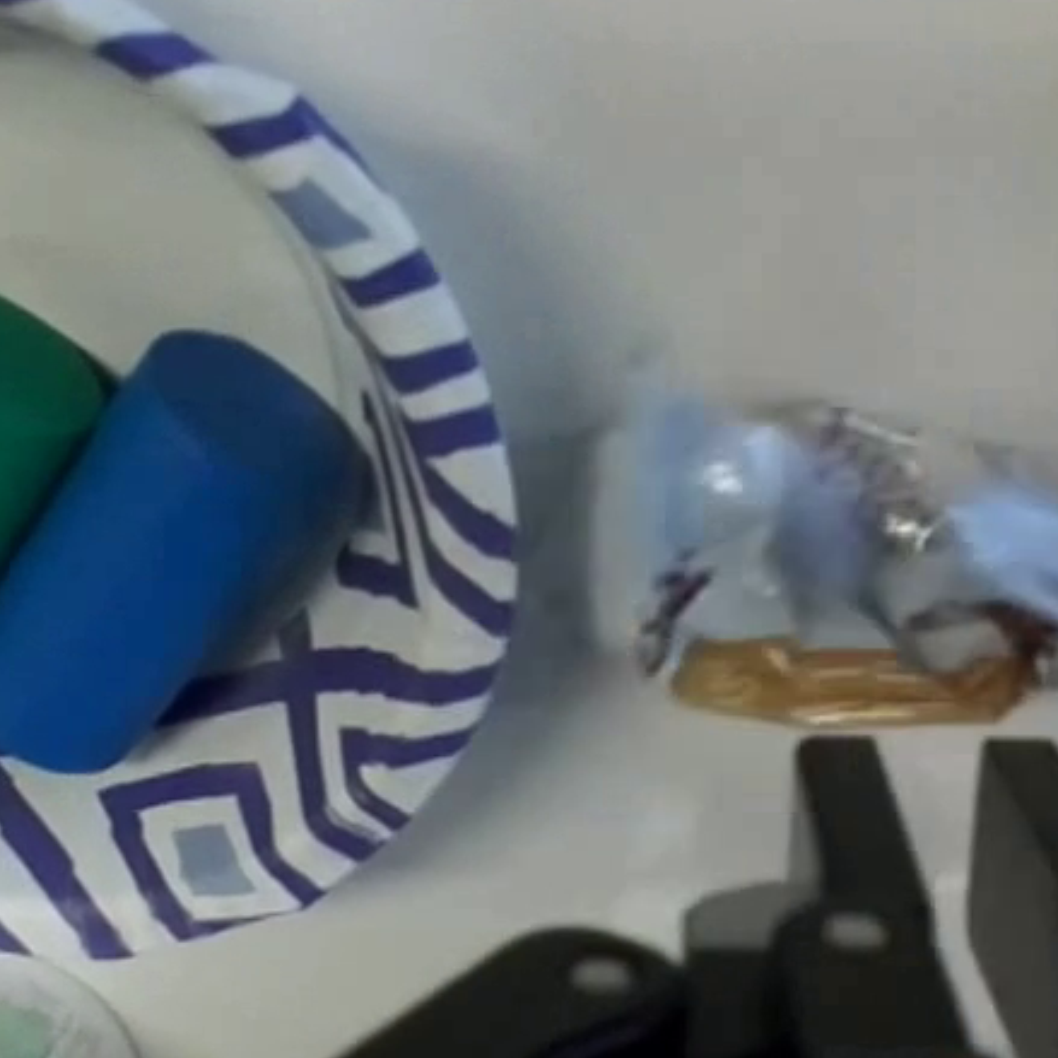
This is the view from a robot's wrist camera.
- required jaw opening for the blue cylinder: 3.2 cm.
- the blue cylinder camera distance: 22.3 cm.
